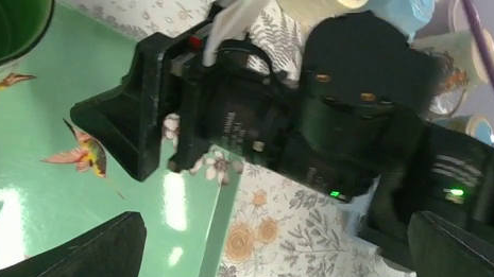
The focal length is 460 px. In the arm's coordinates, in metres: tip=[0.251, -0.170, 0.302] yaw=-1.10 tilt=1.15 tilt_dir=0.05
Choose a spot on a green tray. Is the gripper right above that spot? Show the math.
Green tray: at (46, 206)
Going straight down, the gripper lands at: (39, 209)
Gap right in the picture: about 0.004 m
Gap up in the picture: about 0.002 m
Picture right, in the arm's axes = (cos(yaw), sin(yaw)) = (cos(-1.10), sin(-1.10)) = (0.454, -0.891)
Picture up, in the arm's axes = (-sin(yaw), cos(yaw)) = (0.891, 0.454)
Move = gap right * picture right + gap up * picture up = 0.004 * (0.454, -0.891) + 0.002 * (0.891, 0.454) = (0.004, -0.003) m
Goal = tip + move = (0.251, -0.170) + (0.004, -0.003) = (0.255, -0.173) m
Distance to move = sqrt(0.004^2 + (-0.003)^2) = 0.005 m
Lined up (within 0.02 m)? 0.005 < 0.02, so yes
